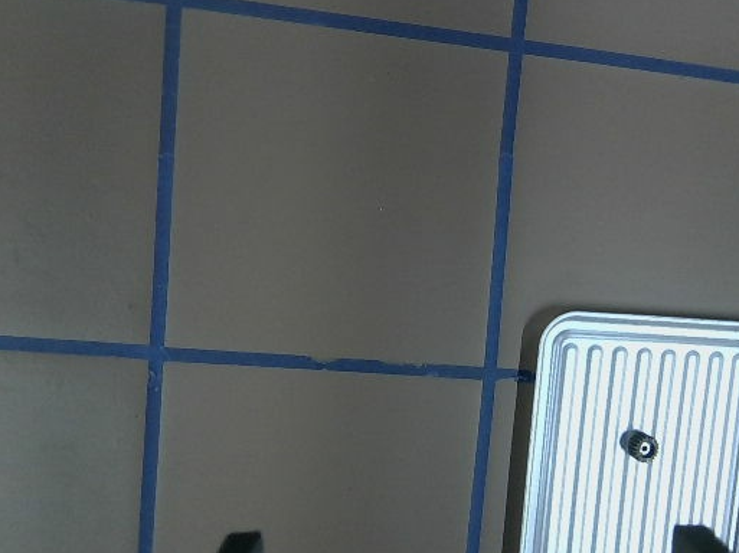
Q: Should you shift left or right to be lined up with the small dark bearing gear at (643, 447)?
A: right
Q: So is the ribbed metal tray at (697, 389) left of the fingers, or right of them?
A: right
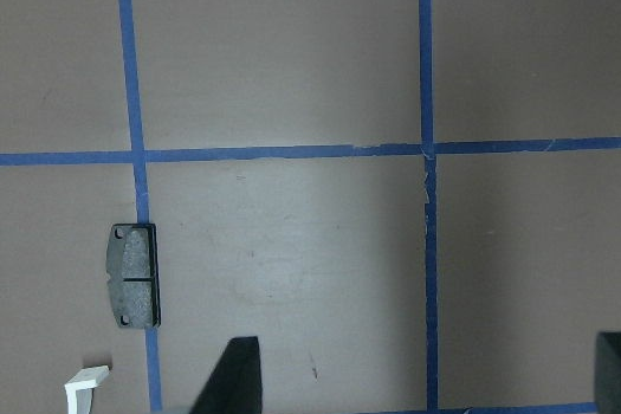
Q: Should you shift left or right to be lined up with the block at (134, 275)?
A: left
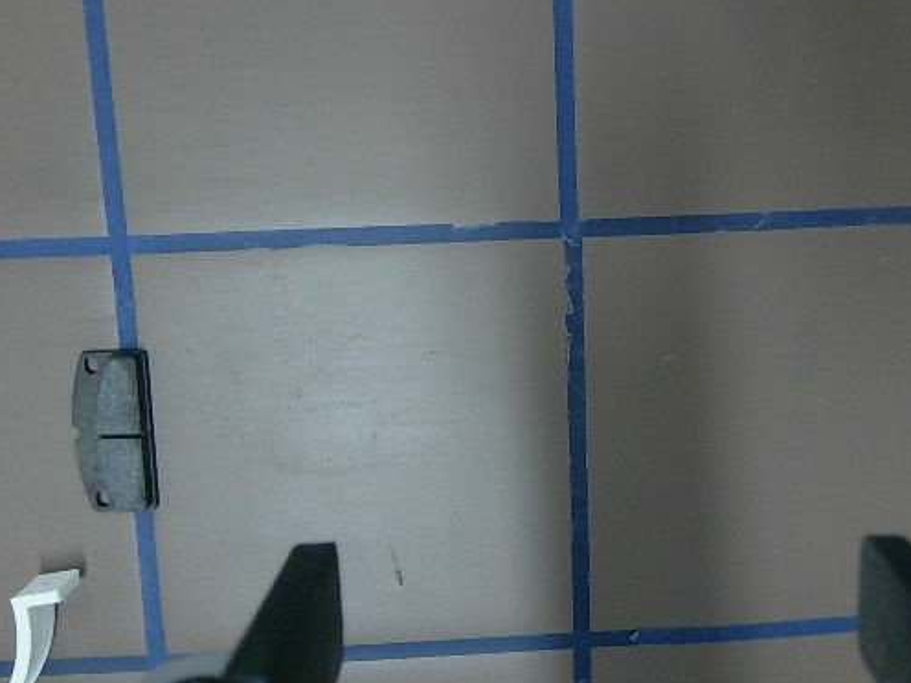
Q: Should you shift left or right to be lined up with the black block at (116, 428)?
A: left
